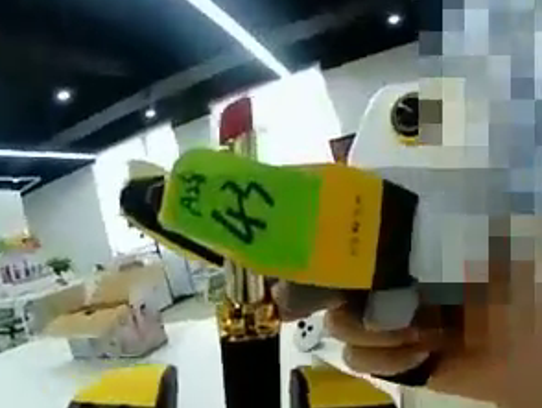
Question: Estimate depth: the spot at x=67, y=47.
A. 0.54 m B. 0.96 m C. 2.97 m D. 1.68 m
Answer: C

Question: does the camera sit more than 0.1 m from the spot at x=249, y=209
A. No B. Yes
Answer: A

Question: What's the z-distance of the spot at x=93, y=377 from the camera?
A. 0.19 m B. 0.36 m C. 0.69 m
Answer: C

Question: I want to know how far the spot at x=13, y=115 is from the camera.
A. 3.68 m B. 6.24 m C. 2.17 m
Answer: A

Question: What distance is the spot at x=174, y=292 from the camera at?
A. 5.06 m B. 9.95 m C. 1.31 m D. 2.57 m
Answer: A

Question: Between the spot at x=205, y=198 and the spot at x=264, y=24, which is at greater depth?
A. the spot at x=205, y=198 B. the spot at x=264, y=24
Answer: B

